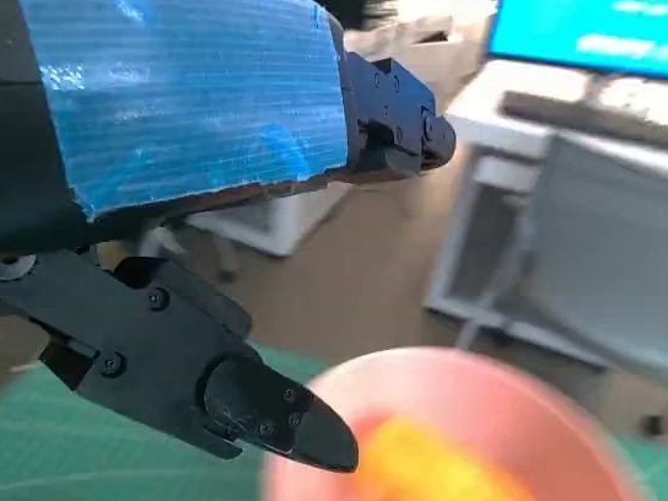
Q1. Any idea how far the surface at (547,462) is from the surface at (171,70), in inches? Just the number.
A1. 13.1

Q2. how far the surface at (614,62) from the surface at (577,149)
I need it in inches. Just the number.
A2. 11.4

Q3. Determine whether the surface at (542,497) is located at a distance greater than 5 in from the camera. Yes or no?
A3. Yes

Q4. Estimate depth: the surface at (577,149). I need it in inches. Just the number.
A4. 30.0

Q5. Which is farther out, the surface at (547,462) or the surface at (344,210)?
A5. surface at (344,210)

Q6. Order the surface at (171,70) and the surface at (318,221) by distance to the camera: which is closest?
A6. surface at (171,70)

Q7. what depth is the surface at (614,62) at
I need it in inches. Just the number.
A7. 35.9

